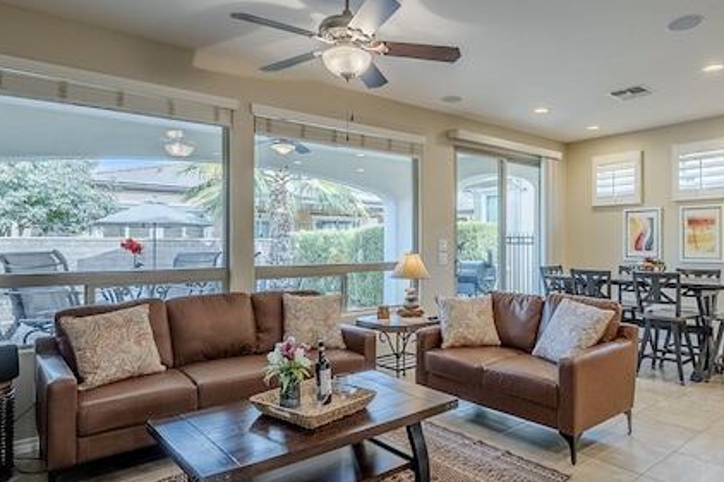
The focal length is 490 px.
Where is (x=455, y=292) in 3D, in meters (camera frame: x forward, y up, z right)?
(5.77, -0.62, 1.14)

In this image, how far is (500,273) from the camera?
6176mm

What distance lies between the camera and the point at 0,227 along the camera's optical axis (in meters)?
3.60

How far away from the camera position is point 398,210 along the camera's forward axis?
5.36 meters

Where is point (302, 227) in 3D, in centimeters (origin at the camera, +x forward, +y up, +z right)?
(475, 13, -53)

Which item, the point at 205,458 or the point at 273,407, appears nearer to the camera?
the point at 205,458

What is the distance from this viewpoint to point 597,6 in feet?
9.51

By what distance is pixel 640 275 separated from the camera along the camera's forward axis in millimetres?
4386

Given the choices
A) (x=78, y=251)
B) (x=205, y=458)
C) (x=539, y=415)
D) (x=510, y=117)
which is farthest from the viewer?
(x=510, y=117)

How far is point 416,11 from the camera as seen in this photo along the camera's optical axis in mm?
3133

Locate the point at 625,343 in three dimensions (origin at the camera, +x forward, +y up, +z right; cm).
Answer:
(299, -68, 173)

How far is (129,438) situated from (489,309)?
8.28 ft

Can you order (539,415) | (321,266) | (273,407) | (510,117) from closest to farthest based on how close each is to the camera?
(273,407), (539,415), (321,266), (510,117)

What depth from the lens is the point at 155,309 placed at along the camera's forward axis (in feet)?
11.7

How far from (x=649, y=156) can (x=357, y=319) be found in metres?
4.37

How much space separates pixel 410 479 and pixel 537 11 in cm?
294

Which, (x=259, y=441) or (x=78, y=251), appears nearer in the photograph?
(x=259, y=441)

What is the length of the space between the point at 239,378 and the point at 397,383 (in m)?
1.02

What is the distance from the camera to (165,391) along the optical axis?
9.74 feet

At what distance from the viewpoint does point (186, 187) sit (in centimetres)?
423

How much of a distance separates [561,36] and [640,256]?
375cm

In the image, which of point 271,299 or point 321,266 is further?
point 321,266

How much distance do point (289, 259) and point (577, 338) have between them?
2643mm
